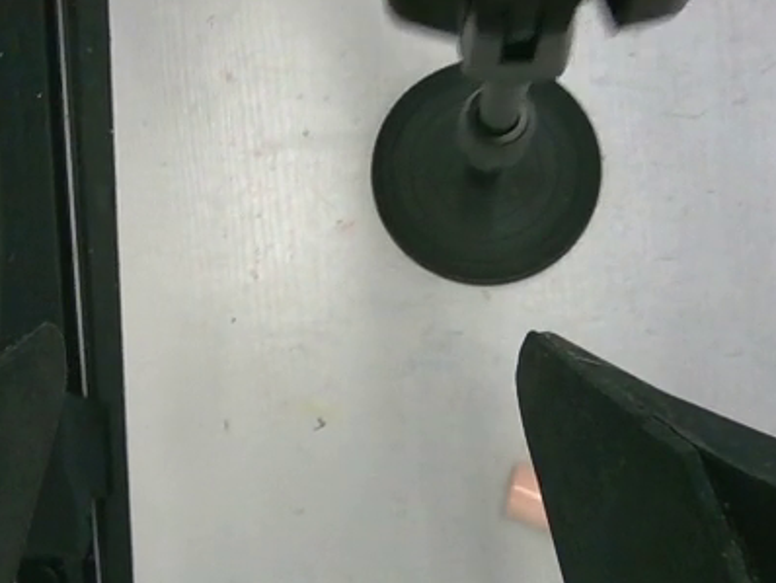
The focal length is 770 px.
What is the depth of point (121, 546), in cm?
41.3
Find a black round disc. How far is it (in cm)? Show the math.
Position in the image: (478, 227)
Edges: (373, 160), (598, 197)
Apparent size = sqrt((598 - 373)^2 + (197 - 160)^2) = 228 px
Real size ≈ 10.8 cm
Depth = focal length * real size / apparent size = 770 * 10.8 / 228 = 36.5 cm
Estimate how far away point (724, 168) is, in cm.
35.8
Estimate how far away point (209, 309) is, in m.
0.405
